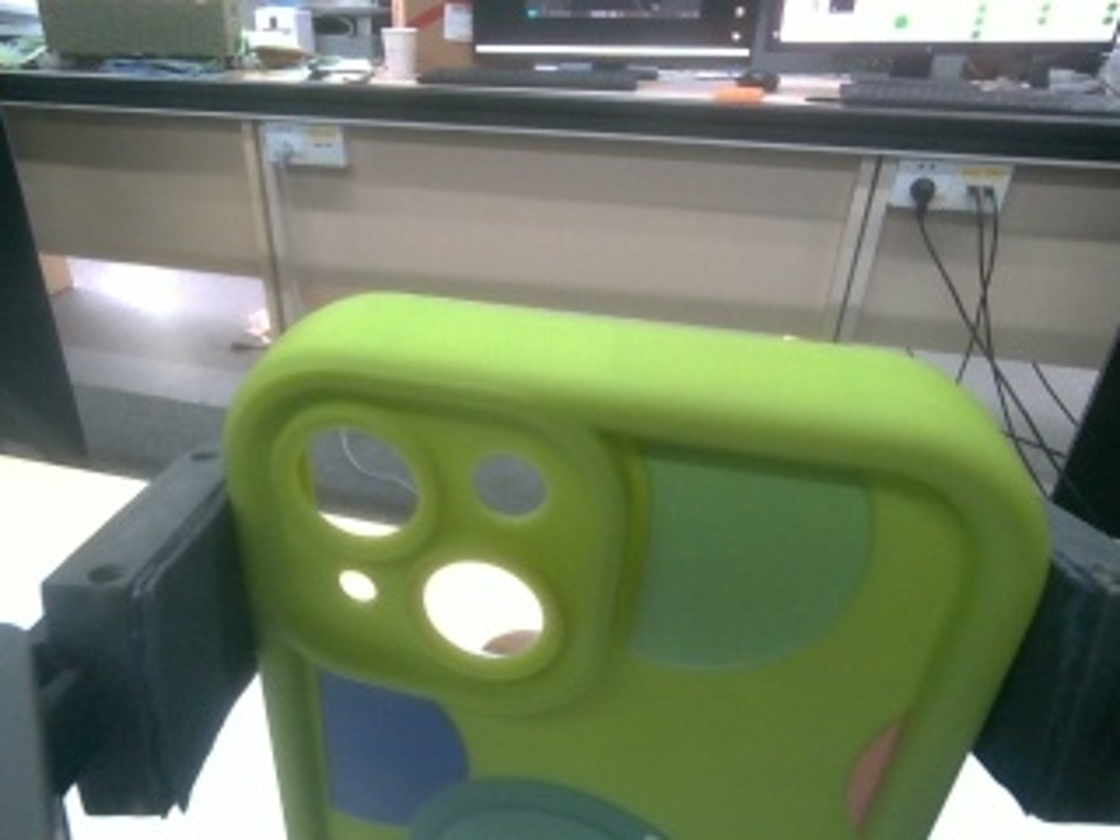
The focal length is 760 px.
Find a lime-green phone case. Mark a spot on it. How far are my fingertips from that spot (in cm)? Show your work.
Where the fingertips would meet: pixel (556, 465), depth ≈ 11.2 cm
Lime-green phone case: pixel (652, 628), depth ≈ 7.5 cm
Forward = object depth - fingertip depth = 7.5 - 11.2 = -3.7 cm
Right of the fingertips ≈ 0.7 cm
Down from the fingertips ≈ 1.4 cm
Distance = √(forward² + right² + down²) = √((-3.7)² + 0.7² + 1.4²) = 4.0 cm
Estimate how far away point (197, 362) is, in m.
2.079
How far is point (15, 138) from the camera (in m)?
1.667
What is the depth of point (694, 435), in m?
0.066
